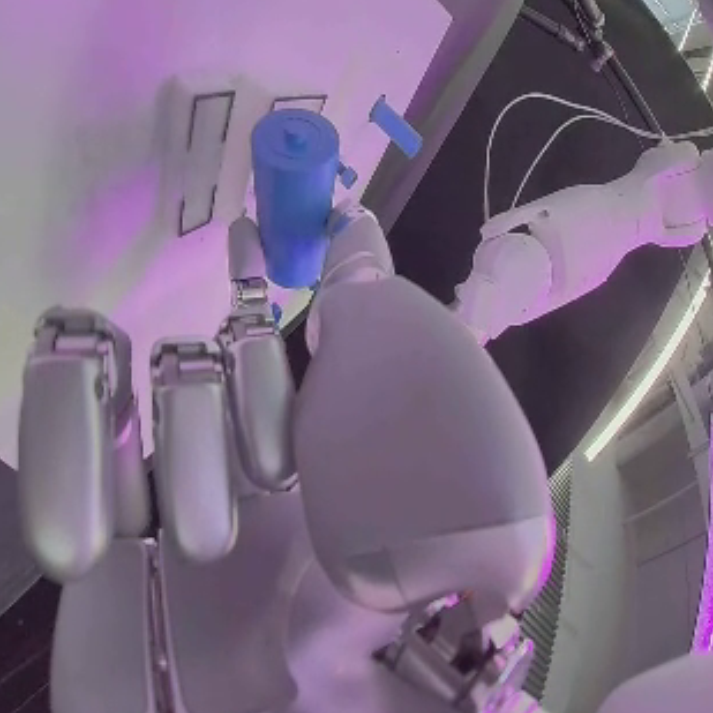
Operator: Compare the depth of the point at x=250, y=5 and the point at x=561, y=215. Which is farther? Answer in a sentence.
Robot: The point at x=561, y=215 is deeper.
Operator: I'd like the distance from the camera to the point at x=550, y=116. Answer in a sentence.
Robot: It's roughly 52.7 centimetres from the lens.
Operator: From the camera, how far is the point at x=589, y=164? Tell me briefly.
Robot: 53.5 centimetres from the camera.
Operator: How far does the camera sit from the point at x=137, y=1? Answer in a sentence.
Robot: I'd say 4.8 centimetres.
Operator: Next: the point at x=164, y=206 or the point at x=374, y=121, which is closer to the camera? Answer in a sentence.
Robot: The point at x=164, y=206 sits closer.
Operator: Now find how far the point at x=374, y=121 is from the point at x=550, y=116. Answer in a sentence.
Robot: My estimate is 58.4 centimetres.
